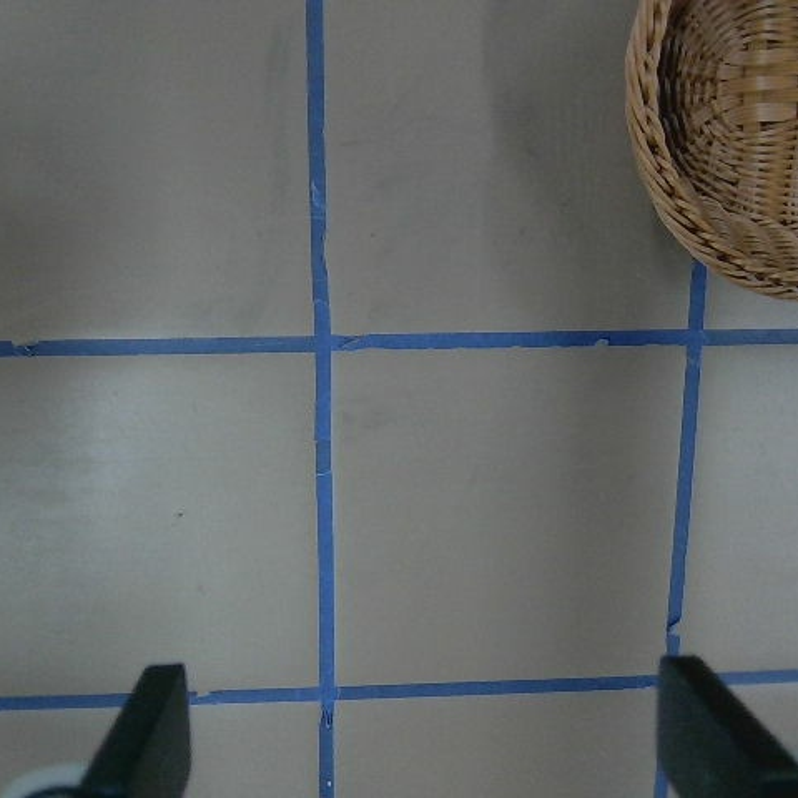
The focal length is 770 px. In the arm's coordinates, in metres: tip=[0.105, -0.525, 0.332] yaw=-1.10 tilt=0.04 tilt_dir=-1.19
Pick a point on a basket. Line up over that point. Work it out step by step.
Basket: at (758, 98)
Spot straight below the gripper: (358, 430)
Gap right in the picture ~ 0.238 m
Gap up in the picture ~ 0.194 m
Picture right, in the arm's axes = (cos(yaw), sin(yaw)) = (cos(-1.10), sin(-1.10)) = (0.454, -0.891)
Picture up, in the arm's axes = (-sin(yaw), cos(yaw)) = (0.891, 0.454)
Move = gap right * picture right + gap up * picture up = 0.238 * (0.454, -0.891) + 0.194 * (0.891, 0.454) = (0.281, -0.124) m
Target = tip + move = (0.105, -0.525) + (0.281, -0.124) = (0.386, -0.649) m
Distance to move = sqrt(0.281**2 + (-0.124)**2) = 0.307 m
Already lined up (within 0.02 m)? 0.307 >= 0.02, so no
